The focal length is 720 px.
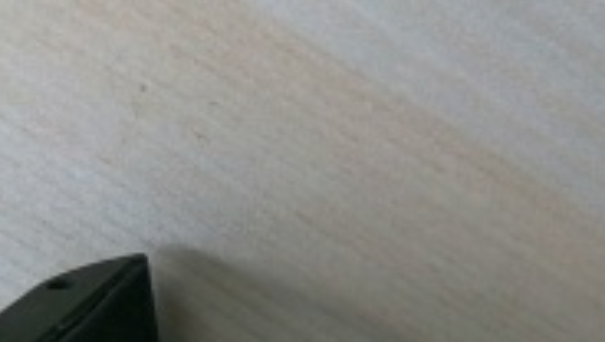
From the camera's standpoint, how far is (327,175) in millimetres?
96

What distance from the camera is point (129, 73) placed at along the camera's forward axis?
0.102m

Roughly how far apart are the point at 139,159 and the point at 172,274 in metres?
0.016

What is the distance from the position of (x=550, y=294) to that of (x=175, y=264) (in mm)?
51

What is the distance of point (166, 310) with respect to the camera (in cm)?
10.2

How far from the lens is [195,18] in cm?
10.0

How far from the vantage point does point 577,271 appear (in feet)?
0.294

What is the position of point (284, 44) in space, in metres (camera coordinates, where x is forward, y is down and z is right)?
(0.097, -0.016, -0.002)

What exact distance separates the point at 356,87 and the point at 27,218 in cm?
4.8

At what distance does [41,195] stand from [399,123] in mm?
49

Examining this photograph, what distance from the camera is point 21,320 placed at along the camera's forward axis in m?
0.072

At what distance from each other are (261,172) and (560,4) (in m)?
0.045

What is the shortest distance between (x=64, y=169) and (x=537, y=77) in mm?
64

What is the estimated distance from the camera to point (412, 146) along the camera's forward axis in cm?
9.4

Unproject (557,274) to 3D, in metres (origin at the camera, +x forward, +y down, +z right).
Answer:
(0.090, 0.014, 0.034)

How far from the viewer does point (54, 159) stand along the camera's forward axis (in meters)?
0.104

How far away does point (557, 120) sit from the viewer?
0.090 meters

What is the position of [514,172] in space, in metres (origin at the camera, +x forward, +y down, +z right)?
(0.091, 0.000, 0.028)
